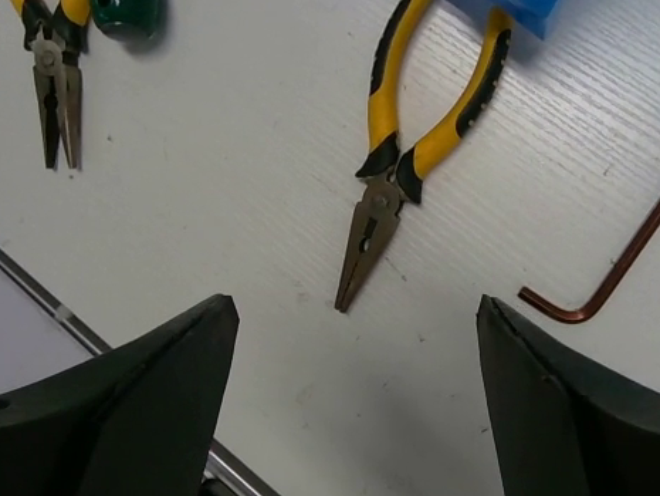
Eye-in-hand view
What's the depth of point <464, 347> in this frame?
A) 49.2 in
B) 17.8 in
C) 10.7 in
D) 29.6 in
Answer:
C)
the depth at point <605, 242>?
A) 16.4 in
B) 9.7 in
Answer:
B)
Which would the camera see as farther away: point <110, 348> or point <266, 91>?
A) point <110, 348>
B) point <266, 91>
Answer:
A)
